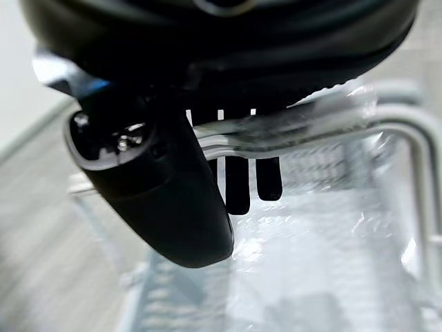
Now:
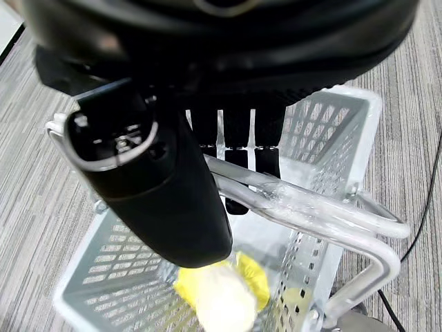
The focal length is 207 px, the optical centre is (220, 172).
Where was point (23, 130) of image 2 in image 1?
hidden
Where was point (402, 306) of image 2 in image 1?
out of view
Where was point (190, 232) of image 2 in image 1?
on the gripper
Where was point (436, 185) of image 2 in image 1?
out of view
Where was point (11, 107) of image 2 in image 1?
hidden
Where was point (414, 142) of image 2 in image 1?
out of view
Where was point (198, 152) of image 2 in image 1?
on the gripper
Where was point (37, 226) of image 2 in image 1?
[78, 231]
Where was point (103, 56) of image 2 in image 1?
on the gripper
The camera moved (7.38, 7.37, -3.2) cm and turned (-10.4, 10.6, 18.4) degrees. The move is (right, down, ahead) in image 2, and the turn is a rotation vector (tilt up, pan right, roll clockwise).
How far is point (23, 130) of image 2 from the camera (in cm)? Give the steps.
Same point in image 1: hidden, so can't triangulate
Depth ≈ 103.2 cm
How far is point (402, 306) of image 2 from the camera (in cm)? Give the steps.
Same point in image 1: out of view, so can't triangulate
Depth ≈ 46.2 cm
